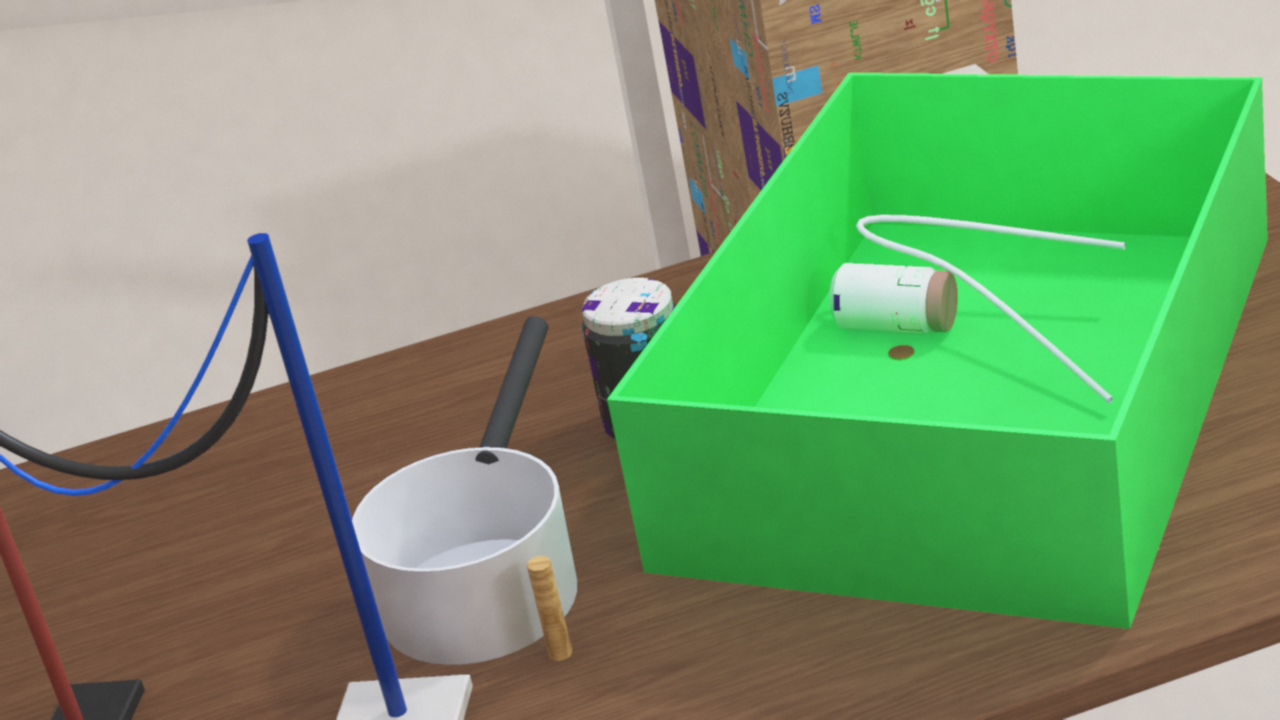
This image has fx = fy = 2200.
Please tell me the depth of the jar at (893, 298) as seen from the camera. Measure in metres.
2.02 m

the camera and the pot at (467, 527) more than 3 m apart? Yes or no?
no

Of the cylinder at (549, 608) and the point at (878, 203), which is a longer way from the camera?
the point at (878, 203)

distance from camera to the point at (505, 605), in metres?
1.72 m

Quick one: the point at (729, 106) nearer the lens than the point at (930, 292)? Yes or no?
no

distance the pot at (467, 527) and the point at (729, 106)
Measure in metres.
1.53 m

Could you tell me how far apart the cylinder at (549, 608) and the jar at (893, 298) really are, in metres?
0.51 m

